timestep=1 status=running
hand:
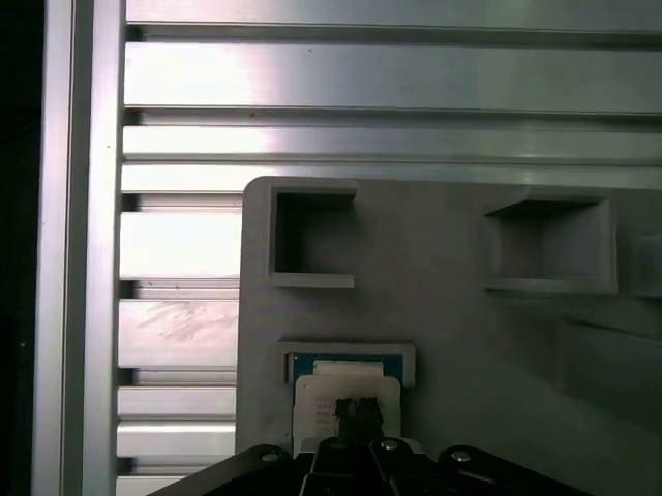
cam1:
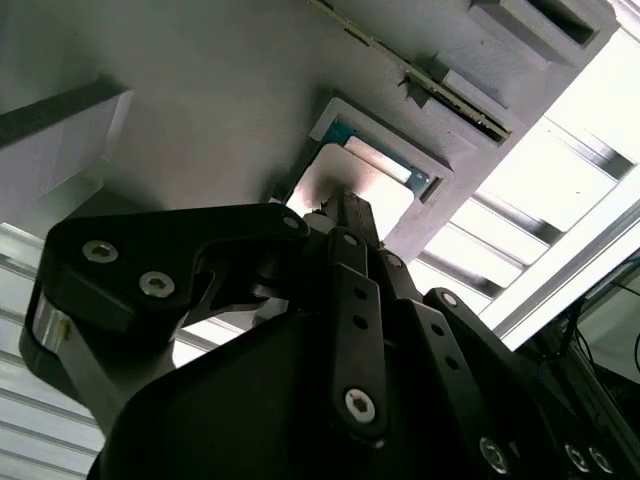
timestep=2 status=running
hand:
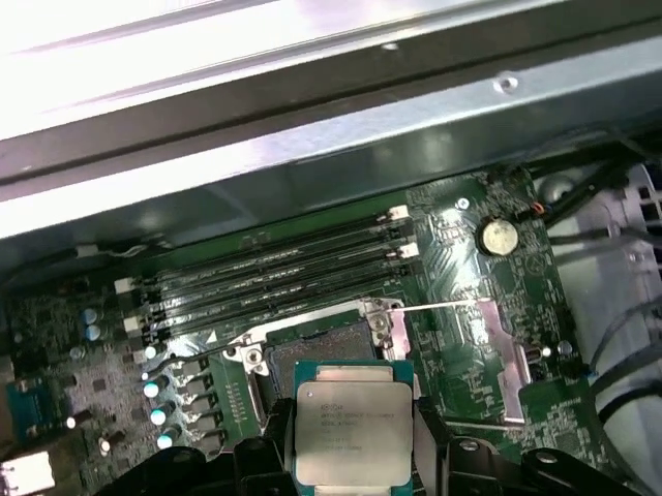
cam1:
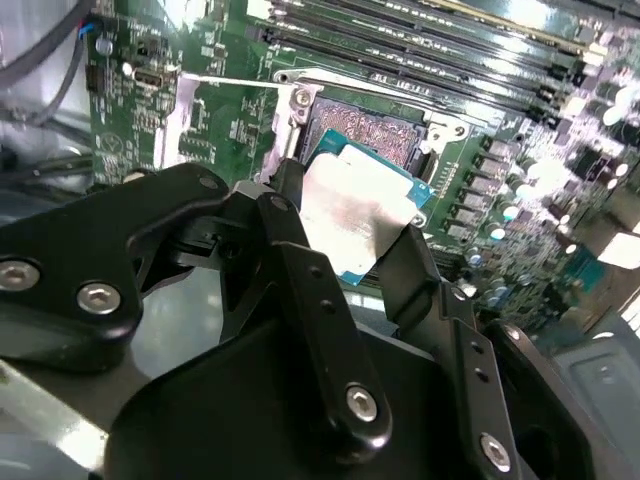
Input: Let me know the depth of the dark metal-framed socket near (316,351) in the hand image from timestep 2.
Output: roughly 0.225 m
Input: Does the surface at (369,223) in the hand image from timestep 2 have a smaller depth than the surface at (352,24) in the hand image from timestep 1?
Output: no
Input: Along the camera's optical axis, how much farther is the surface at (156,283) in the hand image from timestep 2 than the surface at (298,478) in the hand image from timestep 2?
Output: roughly 0.075 m
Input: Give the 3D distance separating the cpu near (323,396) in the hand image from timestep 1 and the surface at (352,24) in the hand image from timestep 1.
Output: roughly 0.168 m
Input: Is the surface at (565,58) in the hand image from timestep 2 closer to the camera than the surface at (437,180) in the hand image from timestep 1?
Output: yes
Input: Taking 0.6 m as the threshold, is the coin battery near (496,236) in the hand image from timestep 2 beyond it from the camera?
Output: no
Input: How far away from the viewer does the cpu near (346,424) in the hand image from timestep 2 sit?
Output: roughly 0.149 m
